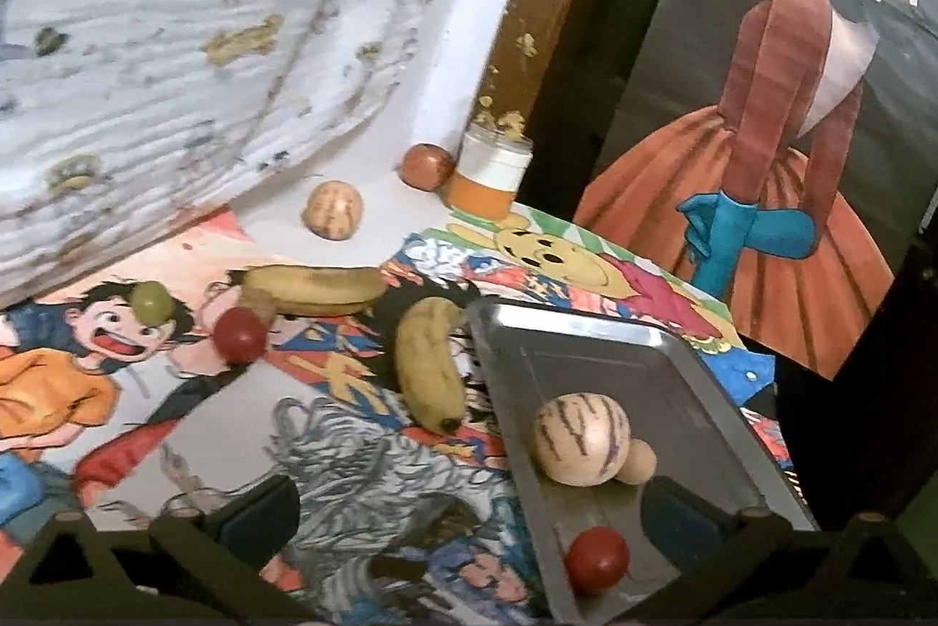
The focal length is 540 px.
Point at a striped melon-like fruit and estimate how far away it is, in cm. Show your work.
Location: (579, 432)
Edges: (532, 439), (630, 439)
Apparent size = 630 - 532 = 98 px
Physical size ≈ 5.1 cm
Depth = focal length * physical size / apparent size = 540 * 5.1 / 98 = 28.1 cm
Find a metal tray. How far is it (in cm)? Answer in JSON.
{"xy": [538, 354], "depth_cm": 39.5}
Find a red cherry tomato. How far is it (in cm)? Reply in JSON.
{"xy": [599, 552], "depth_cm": 21.8}
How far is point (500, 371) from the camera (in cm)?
34.0
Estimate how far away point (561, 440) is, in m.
0.262
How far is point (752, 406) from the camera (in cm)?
42.7
